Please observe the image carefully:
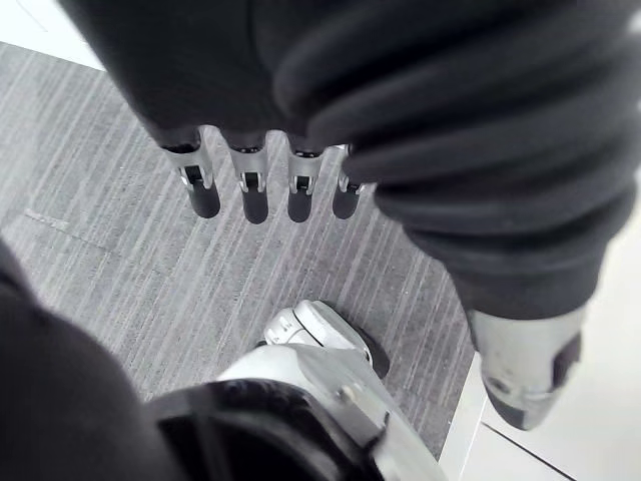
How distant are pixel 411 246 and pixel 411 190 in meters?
0.58

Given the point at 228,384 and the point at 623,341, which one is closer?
the point at 228,384

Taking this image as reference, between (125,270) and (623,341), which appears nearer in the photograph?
(623,341)

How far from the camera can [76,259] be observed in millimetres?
657

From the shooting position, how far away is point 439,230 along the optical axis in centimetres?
7.3

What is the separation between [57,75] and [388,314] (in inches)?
39.56

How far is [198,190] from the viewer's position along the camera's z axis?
15.4 cm

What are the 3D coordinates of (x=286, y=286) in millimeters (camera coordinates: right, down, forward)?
(-90, 76, 627)

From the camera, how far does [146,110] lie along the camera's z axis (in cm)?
7.9

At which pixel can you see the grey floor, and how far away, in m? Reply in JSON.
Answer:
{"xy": [111, 251], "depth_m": 0.658}

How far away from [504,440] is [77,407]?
1.671ft

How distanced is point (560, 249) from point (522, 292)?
0.054ft

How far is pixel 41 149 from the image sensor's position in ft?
2.36

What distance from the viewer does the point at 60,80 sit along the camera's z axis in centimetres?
75.9

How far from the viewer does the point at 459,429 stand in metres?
0.55

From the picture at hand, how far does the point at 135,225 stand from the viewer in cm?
66.8

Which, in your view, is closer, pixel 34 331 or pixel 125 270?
pixel 34 331

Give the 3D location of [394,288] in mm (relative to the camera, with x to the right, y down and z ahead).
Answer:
(130, 79, 619)
